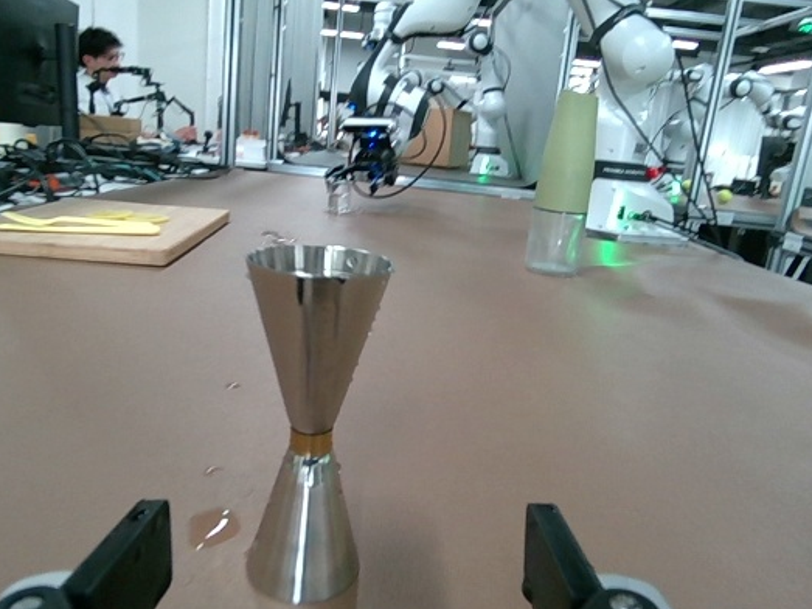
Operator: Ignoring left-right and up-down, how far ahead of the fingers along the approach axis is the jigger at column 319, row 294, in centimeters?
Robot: 1.5 cm
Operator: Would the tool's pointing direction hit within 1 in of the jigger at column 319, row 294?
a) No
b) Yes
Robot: a)
